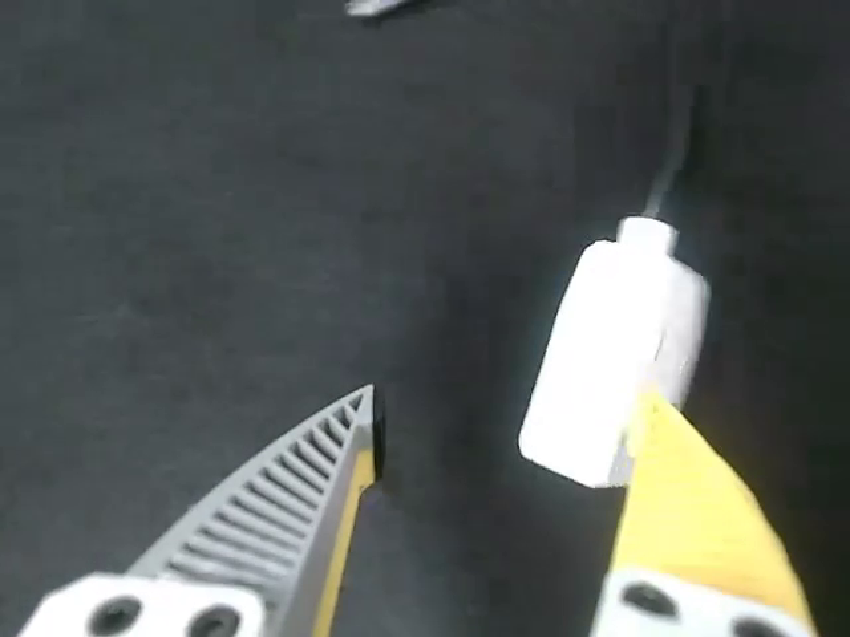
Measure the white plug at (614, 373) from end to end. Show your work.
Real size ≈ 5.3 cm
Edges: (581, 482), (662, 223)
Size in pixels = √((662 − 581)² + (482 − 223)²) = 271 px
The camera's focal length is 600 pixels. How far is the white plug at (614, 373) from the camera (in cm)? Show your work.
Depth = focal length × real size / size in pixels = 600 × 5.3 / 271 = 11.7 cm
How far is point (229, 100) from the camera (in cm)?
15.3
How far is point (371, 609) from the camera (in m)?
0.155
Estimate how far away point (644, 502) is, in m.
0.088
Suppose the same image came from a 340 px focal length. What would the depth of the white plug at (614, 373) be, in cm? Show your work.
Depth = focal length × real size / size in pixels = 340 × 5.3 / 271 = 6.6 cm
